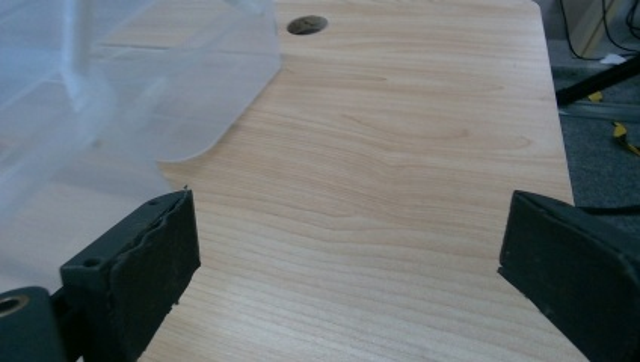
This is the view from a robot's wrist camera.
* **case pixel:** [113, 91]
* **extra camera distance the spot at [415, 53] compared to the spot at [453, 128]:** 2.9 in.
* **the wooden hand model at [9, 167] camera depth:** Not visible.
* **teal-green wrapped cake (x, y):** Not in this picture.
